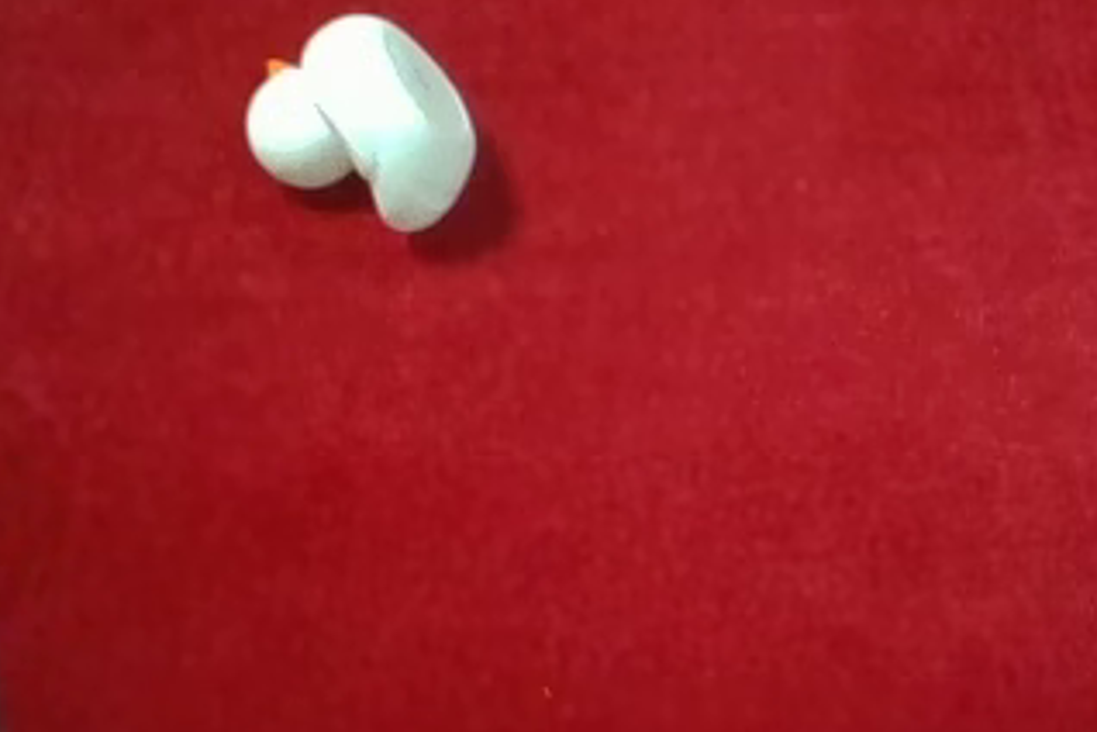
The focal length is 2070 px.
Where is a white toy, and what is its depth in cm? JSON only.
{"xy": [367, 108], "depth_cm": 46.9}
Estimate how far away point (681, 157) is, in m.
0.51
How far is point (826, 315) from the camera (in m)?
0.48
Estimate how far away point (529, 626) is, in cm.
42.3
